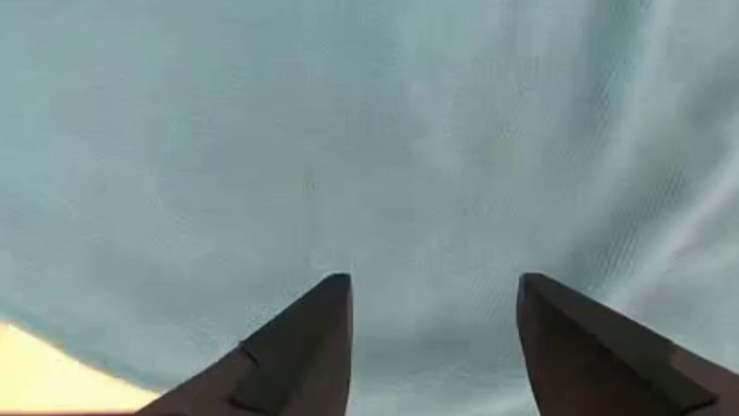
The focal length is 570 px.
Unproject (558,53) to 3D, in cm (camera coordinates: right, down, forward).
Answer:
(5.3, -4.3, 15.6)

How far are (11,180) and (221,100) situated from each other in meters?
0.059

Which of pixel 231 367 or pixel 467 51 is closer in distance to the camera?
pixel 231 367

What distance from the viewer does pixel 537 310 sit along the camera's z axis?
0.095 meters

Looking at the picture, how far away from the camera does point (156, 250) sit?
15.7 cm

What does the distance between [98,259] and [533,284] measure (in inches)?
4.61

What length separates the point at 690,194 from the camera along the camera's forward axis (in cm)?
16.5

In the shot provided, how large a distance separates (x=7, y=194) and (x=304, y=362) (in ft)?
0.398

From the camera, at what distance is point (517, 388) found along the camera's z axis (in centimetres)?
17.2

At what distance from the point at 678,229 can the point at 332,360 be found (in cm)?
13.1

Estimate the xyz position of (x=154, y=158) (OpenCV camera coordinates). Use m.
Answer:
(-0.057, -0.013, 0.152)

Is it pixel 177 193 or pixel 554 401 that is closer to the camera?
pixel 554 401

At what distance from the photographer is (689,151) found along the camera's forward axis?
0.163m

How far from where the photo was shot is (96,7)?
14.5 centimetres

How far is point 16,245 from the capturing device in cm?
15.4

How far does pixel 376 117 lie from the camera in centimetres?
15.5

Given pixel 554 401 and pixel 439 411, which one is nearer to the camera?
pixel 554 401

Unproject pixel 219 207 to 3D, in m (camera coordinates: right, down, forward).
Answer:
(-0.041, 0.000, 0.156)

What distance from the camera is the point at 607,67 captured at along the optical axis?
157mm

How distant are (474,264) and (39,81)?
0.127 m

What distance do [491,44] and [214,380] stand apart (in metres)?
0.121
